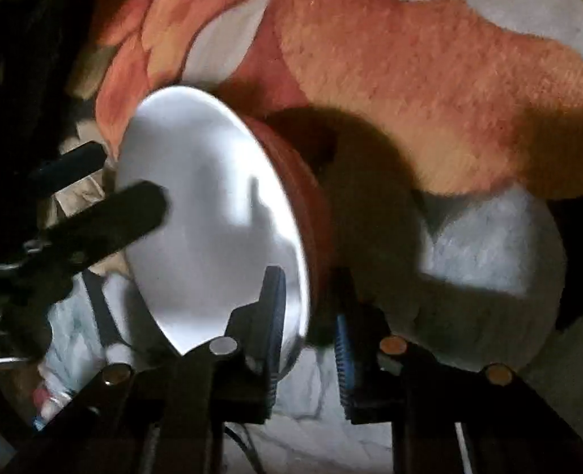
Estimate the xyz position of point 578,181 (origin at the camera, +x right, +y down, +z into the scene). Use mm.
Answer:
(103, -16, 93)

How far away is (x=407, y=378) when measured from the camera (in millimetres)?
70

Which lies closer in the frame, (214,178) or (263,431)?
(214,178)

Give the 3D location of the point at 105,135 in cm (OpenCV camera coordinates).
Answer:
(-14.1, -7.2, 22.8)

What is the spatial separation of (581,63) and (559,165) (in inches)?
1.63

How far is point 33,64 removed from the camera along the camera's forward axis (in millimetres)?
299

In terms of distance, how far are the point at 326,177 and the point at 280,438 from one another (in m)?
0.147

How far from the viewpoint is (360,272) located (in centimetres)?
14.2

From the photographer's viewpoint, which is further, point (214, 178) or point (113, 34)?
point (113, 34)

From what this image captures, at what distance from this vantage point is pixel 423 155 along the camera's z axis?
122 mm

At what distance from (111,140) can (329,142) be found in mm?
173

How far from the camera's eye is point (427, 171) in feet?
0.401

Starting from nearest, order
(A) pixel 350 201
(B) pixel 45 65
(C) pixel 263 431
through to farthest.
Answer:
(A) pixel 350 201 < (C) pixel 263 431 < (B) pixel 45 65

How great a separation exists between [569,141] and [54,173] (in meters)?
0.252

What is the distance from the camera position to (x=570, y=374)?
3.91 inches

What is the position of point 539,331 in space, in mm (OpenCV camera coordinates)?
(94, 40, 106)

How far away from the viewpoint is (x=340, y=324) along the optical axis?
0.308 feet

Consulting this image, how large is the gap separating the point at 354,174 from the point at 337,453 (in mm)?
144

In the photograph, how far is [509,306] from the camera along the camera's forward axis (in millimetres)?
112

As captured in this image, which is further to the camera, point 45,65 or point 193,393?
point 45,65

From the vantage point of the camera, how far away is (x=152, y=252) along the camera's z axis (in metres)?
0.157

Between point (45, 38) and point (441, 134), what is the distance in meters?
0.441

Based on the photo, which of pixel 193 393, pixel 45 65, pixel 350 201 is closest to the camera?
pixel 193 393
